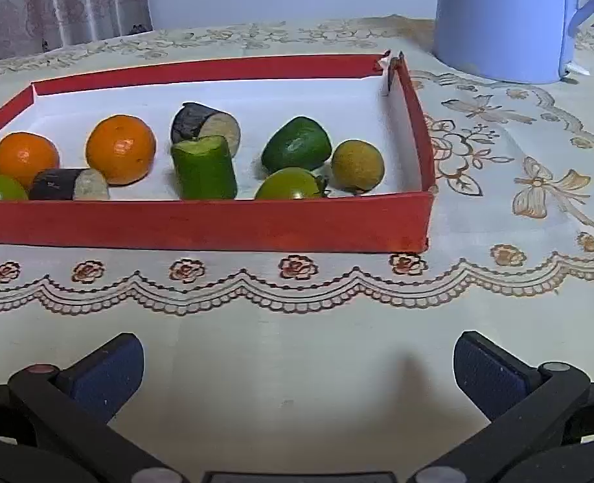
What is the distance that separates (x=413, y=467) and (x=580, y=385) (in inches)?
3.21

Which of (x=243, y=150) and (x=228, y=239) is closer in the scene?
(x=228, y=239)

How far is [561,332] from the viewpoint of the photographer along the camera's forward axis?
18.0cm

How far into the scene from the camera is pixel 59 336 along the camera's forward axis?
7.52 inches

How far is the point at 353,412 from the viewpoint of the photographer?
0.161 m

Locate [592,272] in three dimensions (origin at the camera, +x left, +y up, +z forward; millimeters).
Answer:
(-145, -17, 207)

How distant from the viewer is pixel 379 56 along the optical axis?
34.3 cm

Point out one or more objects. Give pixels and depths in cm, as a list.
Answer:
- red tray (173,224): 21.9 cm

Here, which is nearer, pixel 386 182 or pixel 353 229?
pixel 353 229

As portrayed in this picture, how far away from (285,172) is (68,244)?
0.120 metres

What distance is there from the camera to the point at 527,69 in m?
0.404

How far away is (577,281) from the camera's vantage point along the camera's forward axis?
7.98 inches

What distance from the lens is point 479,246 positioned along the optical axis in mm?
228

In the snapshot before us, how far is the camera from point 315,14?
3.466ft

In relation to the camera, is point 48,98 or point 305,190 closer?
point 305,190

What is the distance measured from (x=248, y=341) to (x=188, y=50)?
41.6 cm

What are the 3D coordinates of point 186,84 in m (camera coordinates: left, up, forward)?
(0.086, 0.122, 0.358)

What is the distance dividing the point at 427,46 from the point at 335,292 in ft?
1.265
